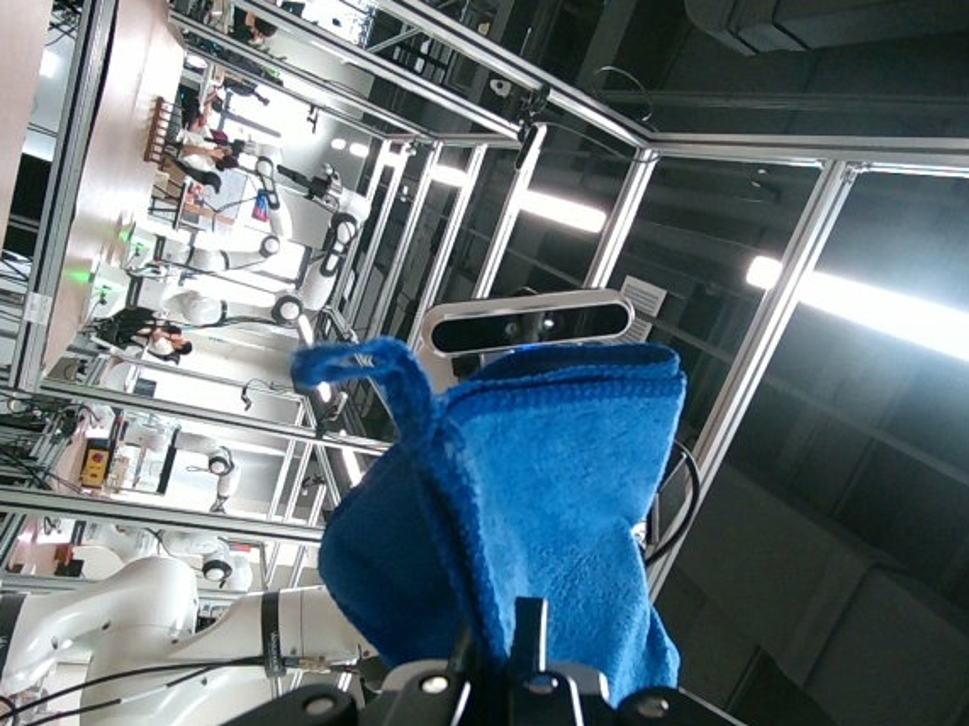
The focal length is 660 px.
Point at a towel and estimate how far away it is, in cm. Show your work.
Location: (511, 509)
Opposite edges: (484, 654), (489, 364)
Size in the image = √((489 − 484)² + (654 − 364)²) = 290 px
True size ≈ 6.4 cm
Depth = focal length × true size ÷ size in the image = 660 × 6.4 ÷ 290 = 14.6 cm
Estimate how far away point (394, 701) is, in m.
0.114
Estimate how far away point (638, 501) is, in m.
0.173
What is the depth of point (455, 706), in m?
0.111
